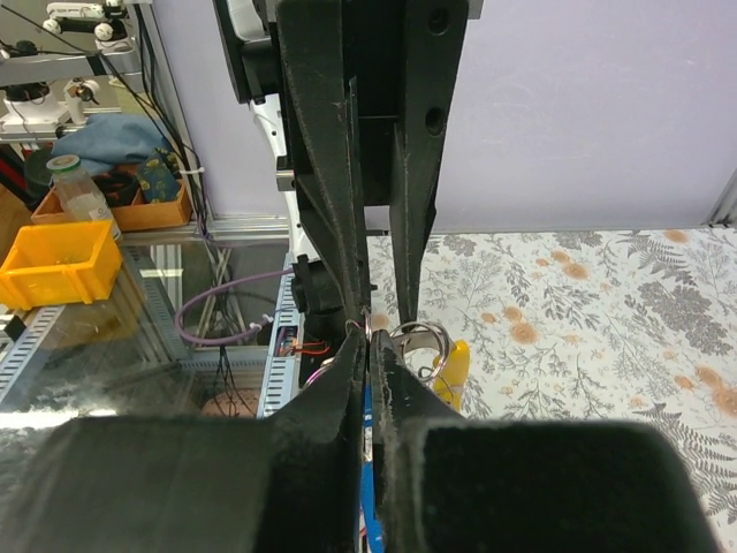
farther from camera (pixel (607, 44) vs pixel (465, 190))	pixel (465, 190)
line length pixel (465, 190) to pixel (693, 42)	16 inches
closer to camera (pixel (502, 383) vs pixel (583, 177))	pixel (502, 383)
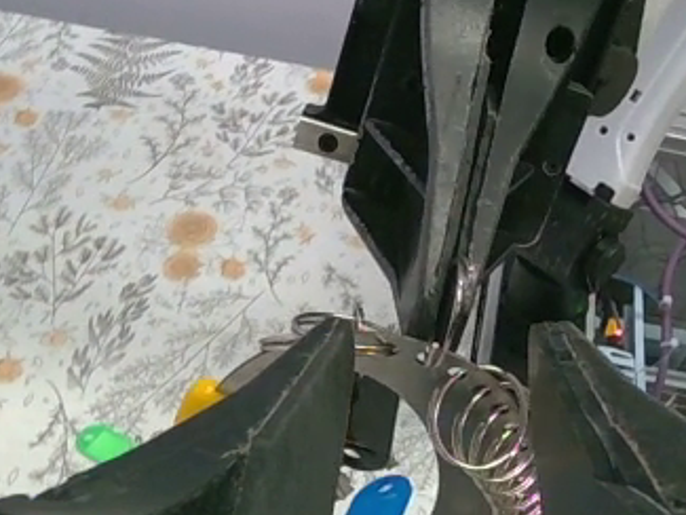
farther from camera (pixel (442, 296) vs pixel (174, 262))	pixel (174, 262)
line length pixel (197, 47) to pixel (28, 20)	7 inches
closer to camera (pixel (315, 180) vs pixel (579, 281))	pixel (579, 281)
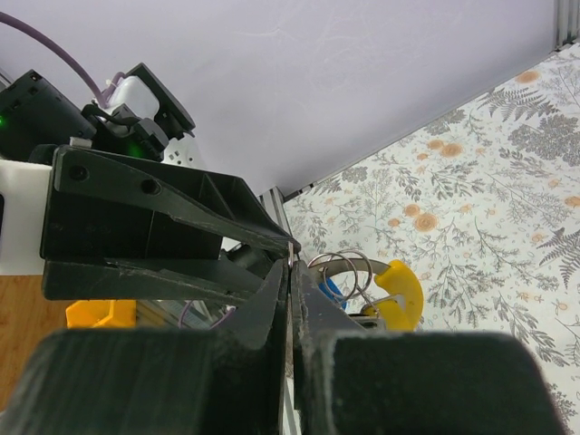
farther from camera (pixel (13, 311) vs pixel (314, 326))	pixel (13, 311)
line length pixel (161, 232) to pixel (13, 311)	84 inches
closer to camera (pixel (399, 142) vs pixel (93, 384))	pixel (93, 384)
